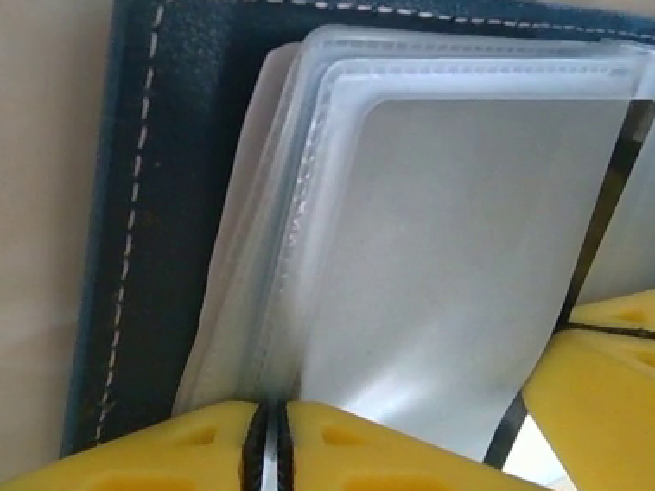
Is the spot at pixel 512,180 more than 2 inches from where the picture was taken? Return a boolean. True
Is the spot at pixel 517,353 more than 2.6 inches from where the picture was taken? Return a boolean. True
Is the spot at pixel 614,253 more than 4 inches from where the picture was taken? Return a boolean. True
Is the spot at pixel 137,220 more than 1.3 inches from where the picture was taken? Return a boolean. True
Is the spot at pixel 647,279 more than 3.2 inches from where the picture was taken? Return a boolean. True
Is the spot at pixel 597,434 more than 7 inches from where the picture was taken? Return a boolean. False
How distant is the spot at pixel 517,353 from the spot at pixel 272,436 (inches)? 2.0 inches.
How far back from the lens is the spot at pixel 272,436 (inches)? 3.7 inches.
